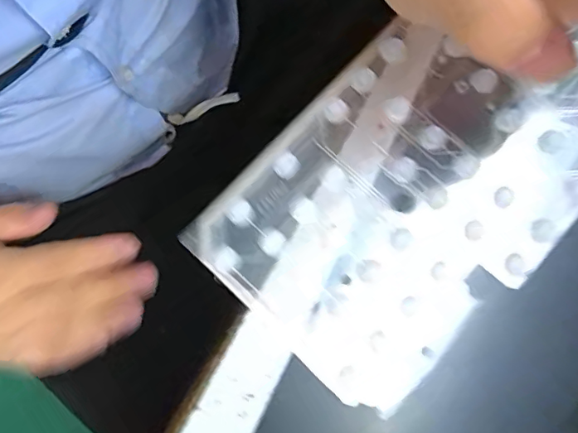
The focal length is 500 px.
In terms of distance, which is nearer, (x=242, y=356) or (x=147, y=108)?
(x=242, y=356)

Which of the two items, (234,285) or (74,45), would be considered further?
(74,45)

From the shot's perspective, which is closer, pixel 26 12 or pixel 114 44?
pixel 26 12

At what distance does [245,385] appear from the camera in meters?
0.207

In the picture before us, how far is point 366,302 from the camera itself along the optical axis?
0.704ft

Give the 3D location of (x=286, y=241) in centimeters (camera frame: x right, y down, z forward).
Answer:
(-0.3, 1.0, 21.4)

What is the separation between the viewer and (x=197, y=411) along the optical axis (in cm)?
20.3

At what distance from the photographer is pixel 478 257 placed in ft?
0.747

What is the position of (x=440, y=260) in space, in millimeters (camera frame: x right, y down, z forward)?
(60, 17, 223)

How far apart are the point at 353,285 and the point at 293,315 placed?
0.027 m

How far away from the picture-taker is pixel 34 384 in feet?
3.794

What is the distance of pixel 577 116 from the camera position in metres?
0.240

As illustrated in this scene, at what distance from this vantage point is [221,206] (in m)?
0.209

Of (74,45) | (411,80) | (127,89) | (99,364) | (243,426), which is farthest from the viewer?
(99,364)

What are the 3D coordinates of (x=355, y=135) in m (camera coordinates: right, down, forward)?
(0.027, -0.036, 0.225)

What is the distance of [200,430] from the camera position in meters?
0.203

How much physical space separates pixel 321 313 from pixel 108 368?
343mm

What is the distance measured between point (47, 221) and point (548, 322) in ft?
0.866

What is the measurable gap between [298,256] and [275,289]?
0.017m

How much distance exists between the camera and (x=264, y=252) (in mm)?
212

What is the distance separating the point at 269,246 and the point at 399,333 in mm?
62

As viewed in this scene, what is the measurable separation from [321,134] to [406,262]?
6.4 cm

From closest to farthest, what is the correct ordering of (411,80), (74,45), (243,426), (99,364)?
(243,426)
(411,80)
(74,45)
(99,364)
